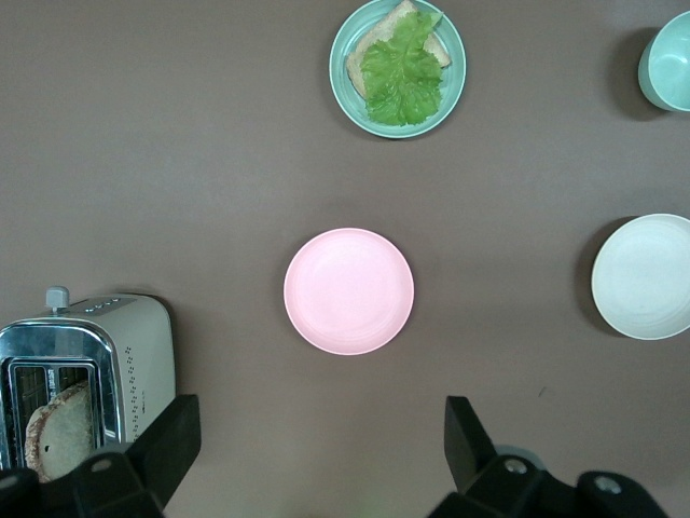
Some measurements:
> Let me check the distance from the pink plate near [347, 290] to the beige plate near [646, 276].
47.2 cm
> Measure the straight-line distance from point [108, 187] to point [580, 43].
75.6 cm
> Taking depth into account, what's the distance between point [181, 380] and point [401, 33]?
63.3 cm
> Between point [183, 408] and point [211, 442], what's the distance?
62.6 cm
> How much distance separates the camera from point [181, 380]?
67.3 cm
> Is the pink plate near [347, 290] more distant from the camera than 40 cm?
yes
